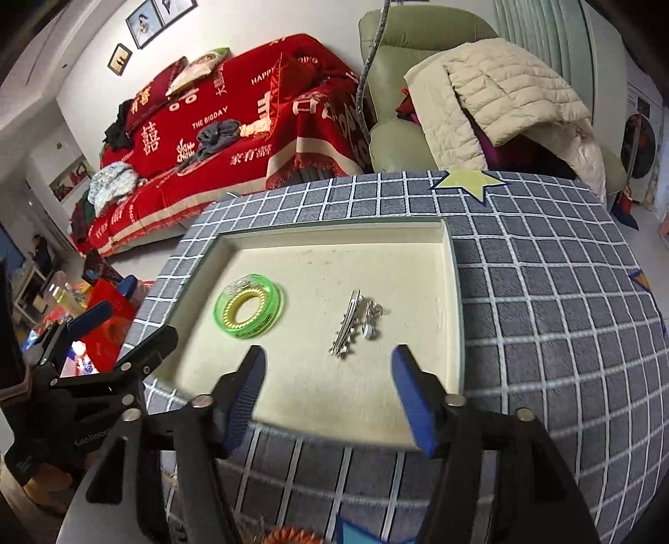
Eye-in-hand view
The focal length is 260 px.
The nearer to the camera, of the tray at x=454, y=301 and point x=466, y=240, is the tray at x=454, y=301.
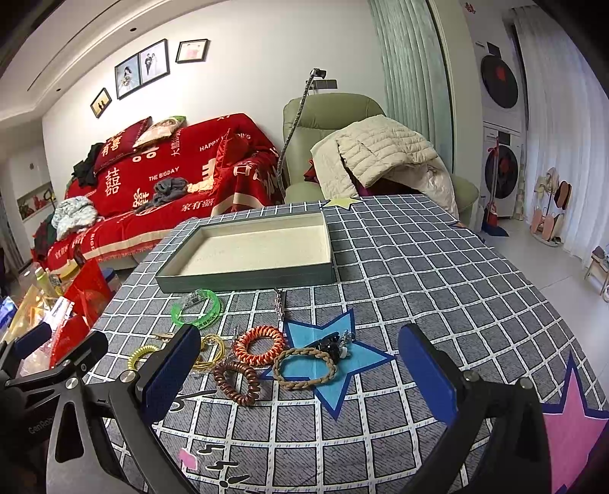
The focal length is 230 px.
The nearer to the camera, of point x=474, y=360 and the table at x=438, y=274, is point x=474, y=360.
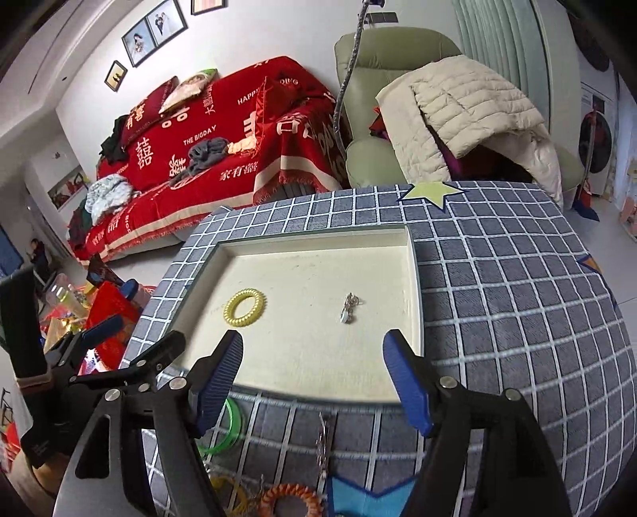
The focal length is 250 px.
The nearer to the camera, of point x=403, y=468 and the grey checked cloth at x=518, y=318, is point x=403, y=468.
